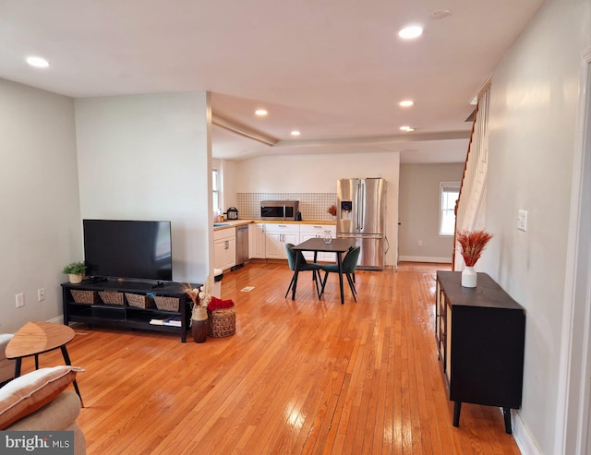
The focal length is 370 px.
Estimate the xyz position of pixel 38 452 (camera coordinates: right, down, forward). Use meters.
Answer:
(-0.88, 0.77, 1.27)

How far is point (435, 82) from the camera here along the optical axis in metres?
3.49

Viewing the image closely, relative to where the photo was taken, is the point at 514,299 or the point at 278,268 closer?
the point at 514,299

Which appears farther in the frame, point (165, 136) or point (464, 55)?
point (165, 136)

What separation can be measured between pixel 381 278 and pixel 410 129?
2551 millimetres

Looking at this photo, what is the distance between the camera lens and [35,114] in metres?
3.69

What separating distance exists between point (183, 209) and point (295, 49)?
205 cm

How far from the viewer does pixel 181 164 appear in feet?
12.9

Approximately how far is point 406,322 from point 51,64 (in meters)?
4.21

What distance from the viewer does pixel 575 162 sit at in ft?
5.12

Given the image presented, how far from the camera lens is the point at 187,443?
2133 mm

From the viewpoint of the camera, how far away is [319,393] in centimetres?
269

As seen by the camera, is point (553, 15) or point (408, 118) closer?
point (553, 15)

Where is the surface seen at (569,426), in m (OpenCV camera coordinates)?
(1.17, 0.85, 1.59)

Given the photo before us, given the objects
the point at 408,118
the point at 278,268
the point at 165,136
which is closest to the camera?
the point at 165,136

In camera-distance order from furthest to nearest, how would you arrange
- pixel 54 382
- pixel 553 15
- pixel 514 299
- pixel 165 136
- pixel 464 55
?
pixel 165 136
pixel 464 55
pixel 514 299
pixel 553 15
pixel 54 382

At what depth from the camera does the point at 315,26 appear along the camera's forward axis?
7.65 feet

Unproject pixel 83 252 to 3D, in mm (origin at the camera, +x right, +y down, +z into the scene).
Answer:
(-2416, 284, 4262)

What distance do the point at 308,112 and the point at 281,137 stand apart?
2.07 meters

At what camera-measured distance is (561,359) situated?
164 cm

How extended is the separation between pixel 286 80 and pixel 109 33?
152 centimetres

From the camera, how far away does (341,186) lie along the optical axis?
7230 millimetres

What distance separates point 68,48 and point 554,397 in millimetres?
3650
